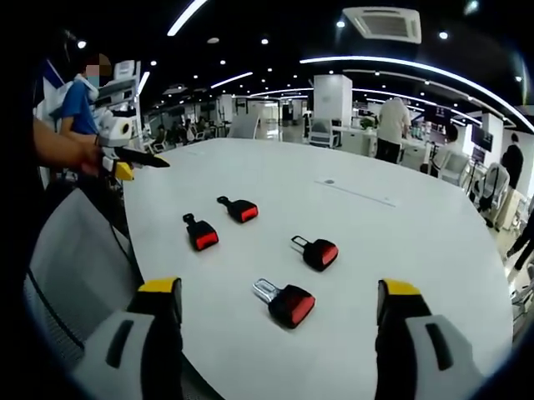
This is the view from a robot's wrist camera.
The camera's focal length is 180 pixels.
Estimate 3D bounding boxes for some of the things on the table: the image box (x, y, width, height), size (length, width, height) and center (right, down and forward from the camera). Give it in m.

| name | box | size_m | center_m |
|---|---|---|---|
| black red seatbelt buckle | [254, 278, 61, 51] | [0.090, 0.047, 0.029] | [0.014, 0.132, 0.208] |
| black red seatbelt buckle | [291, 236, 48, 36] | [0.098, 0.047, 0.029] | [0.073, 0.085, 0.294] |

